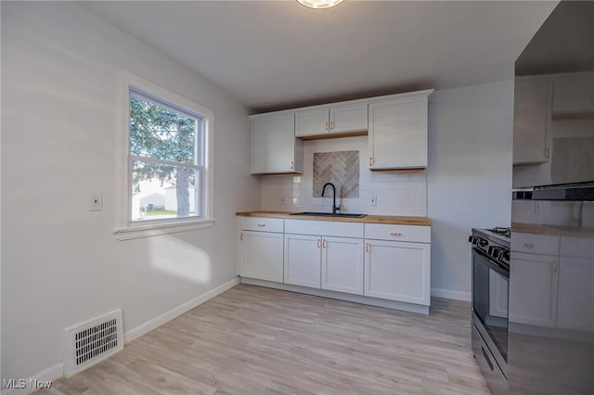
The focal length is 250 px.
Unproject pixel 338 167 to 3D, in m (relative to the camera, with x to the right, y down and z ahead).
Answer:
(0.57, -0.41, 3.37)

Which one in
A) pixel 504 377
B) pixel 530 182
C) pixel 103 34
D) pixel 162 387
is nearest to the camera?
pixel 530 182

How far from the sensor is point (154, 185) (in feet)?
7.39

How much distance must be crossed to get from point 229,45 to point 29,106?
1.39m

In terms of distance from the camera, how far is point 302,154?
139 inches

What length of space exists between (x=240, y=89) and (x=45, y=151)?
193cm

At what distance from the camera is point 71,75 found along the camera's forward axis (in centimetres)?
162

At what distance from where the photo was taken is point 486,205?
274cm

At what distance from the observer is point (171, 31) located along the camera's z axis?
6.27 feet

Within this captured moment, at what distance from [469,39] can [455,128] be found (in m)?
1.12

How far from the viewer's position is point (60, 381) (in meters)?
1.54

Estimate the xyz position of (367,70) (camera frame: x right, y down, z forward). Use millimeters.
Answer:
(696, -1259, 2449)

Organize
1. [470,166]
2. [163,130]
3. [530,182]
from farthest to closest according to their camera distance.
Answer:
[470,166] → [163,130] → [530,182]

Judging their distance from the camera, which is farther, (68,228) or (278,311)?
(278,311)

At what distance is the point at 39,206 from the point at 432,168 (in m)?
3.52

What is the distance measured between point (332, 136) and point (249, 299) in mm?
2292

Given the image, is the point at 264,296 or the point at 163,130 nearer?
the point at 163,130

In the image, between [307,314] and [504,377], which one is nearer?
[504,377]

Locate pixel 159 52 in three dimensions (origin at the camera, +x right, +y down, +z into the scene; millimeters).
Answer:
(-1223, -1289, 2188)

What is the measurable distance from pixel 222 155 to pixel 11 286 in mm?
2033

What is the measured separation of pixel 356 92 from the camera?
2924 mm

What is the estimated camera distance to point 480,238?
160 cm

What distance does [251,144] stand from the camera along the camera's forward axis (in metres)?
3.53
